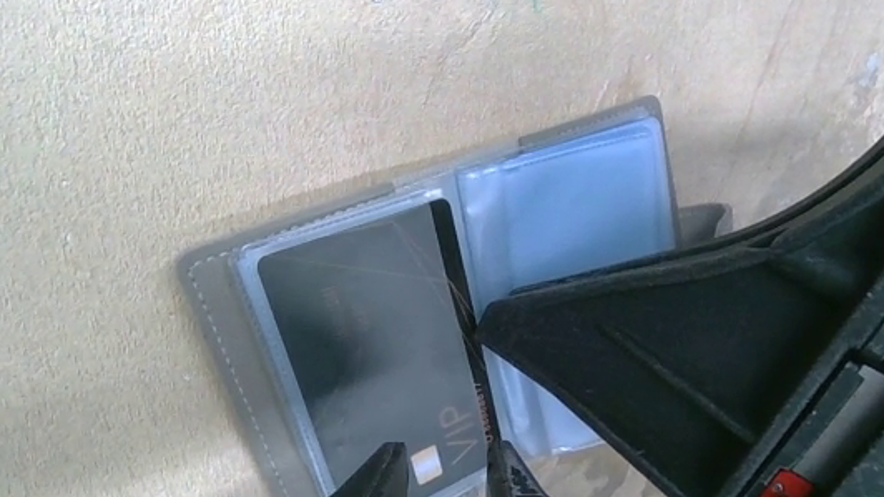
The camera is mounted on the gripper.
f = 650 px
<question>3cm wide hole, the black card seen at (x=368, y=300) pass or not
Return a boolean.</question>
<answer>false</answer>
